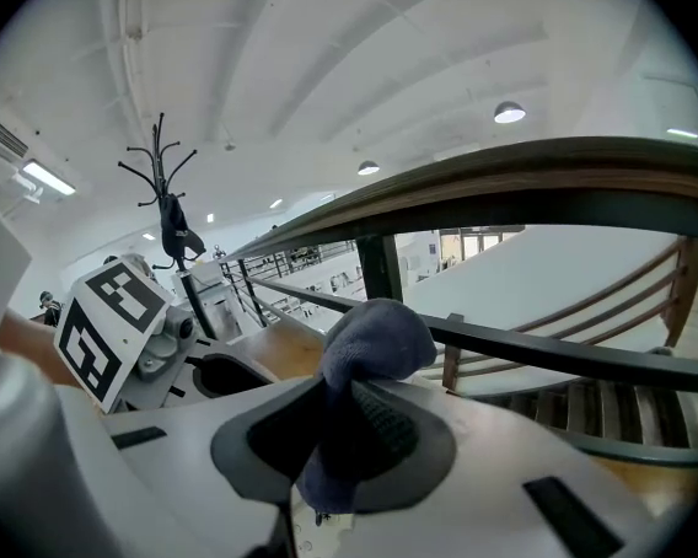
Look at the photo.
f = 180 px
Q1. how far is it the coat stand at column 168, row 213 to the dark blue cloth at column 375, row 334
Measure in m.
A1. That's roughly 0.94 meters.

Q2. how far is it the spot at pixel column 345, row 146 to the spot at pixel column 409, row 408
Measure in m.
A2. That's roughly 6.38 meters.

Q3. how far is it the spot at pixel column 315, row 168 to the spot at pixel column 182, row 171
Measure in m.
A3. That's roughly 3.41 meters.

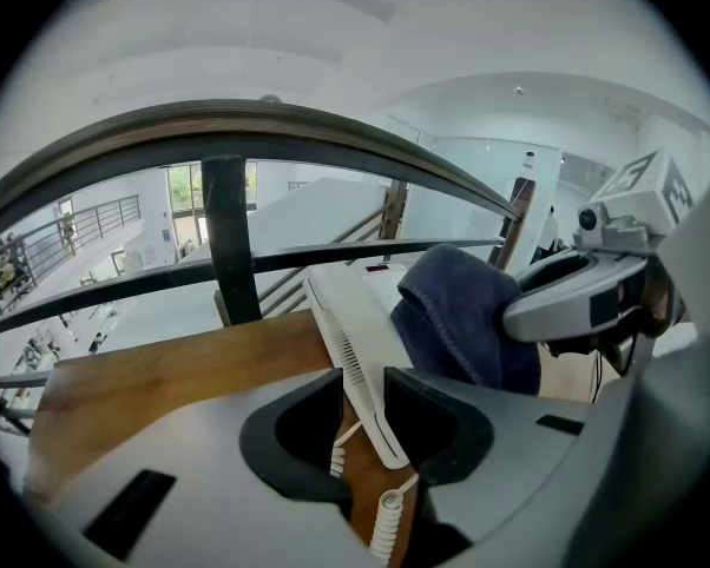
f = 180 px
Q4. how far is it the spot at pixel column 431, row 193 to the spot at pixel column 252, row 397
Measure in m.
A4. That's roughly 4.60 meters.

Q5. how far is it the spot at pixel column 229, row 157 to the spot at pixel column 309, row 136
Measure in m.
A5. That's roughly 0.11 meters.

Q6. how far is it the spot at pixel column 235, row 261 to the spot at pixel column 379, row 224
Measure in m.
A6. That's roughly 2.42 meters.

